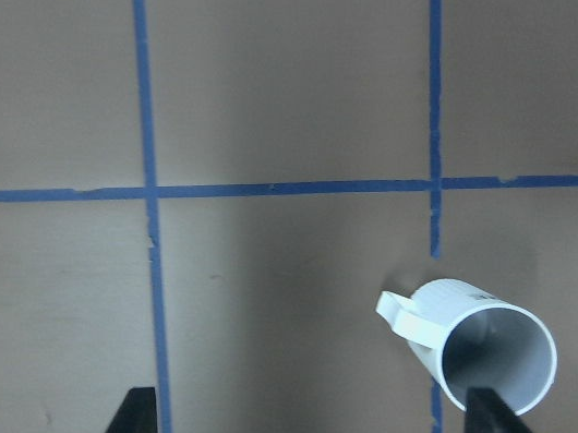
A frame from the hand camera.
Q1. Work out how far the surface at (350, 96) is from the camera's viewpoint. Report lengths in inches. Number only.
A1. 17.4

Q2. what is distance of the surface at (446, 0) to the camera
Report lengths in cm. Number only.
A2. 43.8

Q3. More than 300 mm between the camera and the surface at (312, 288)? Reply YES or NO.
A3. YES

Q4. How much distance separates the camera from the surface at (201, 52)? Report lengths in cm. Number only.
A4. 43.4

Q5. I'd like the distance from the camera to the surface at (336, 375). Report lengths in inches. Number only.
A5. 18.0

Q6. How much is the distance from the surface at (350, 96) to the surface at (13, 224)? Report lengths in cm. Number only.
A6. 31.8

